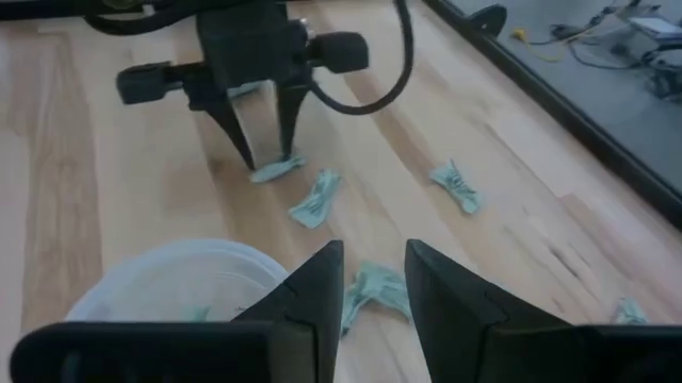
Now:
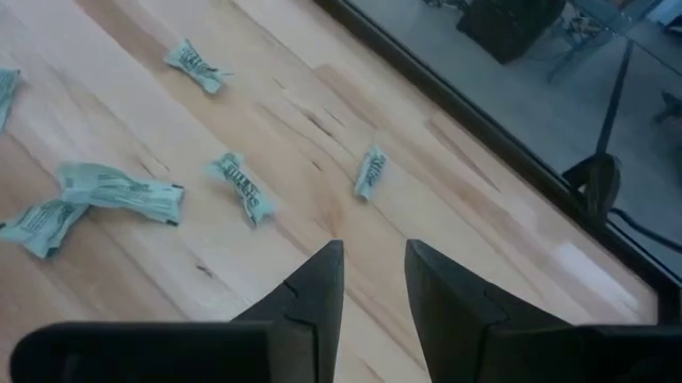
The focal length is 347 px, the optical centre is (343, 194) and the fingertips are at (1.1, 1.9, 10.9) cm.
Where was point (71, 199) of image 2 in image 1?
[368, 293]
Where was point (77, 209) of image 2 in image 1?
[364, 299]
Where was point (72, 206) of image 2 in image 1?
[362, 297]
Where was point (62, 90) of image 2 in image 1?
[359, 192]
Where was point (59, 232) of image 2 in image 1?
[351, 315]
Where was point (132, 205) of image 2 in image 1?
[404, 310]
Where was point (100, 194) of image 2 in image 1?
[386, 294]
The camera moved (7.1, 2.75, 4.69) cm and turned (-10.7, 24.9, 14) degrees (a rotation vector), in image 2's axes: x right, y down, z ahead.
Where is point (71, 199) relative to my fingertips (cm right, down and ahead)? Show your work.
In image 1: (368, 293)
Lens distortion: small
With the camera's turn undone = (368, 293) rotated by (10.7, -24.9, -14) degrees = (231, 239)
Parallax in x = 231 − 71 = 160 px
Pixels from centre = 231 − 343 = -112 px
Depth = (focal length × move right − pixels from centre × move ahead) ÷ parallax = (347 × 7.1 − (-112) × 4.69) ÷ 160 = (2463.7 − (-525.28)) ÷ 160 = 2988.98 ÷ 160 = 18.7 cm
Right of the camera = (x − centre x) × depth ÷ focal length = (71 − 343) × 18.7 ÷ 347 = -14.7 cm
Down from the camera = (y − centre y) × depth ÷ focal length = (199 − 194) × 18.7 ÷ 347 = 0.3 cm
Offset = (right, down, depth) − fingertips = (-14.7, 0.3, 18.7) − (1.1, 1.9, 10.9) = (-15.8, -1.6, 7.8) cm
Is that point where the fingertips would close? no
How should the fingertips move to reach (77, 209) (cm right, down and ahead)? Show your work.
In image 1: (364, 299)
Lens distortion: small
With the camera's turn undone = (364, 299) rotated by (10.7, -24.9, -14) degrees = (228, 245)
Parallax in x = 228 − 77 = 151 px
Pixels from centre = 228 − 343 = -115 px
Depth = (focal length × move right − pixels from centre × move ahead) ÷ parallax = (347 × 7.1 − (-115) × 4.69) ÷ 151 = (2463.7 − (-539.35)) ÷ 151 = 3003.05 ÷ 151 = 19.9 cm
Right of the camera ≈ -15.4 cm
Down from the camera ≈ 0.9 cm
Offset = (right, down, depth) − fingertips = (-15.4, 0.9, 19.9) − (1.1, 1.9, 10.9) = (-16.5, -1.0, 9.0) cm
Is that point where the fingertips would close? no
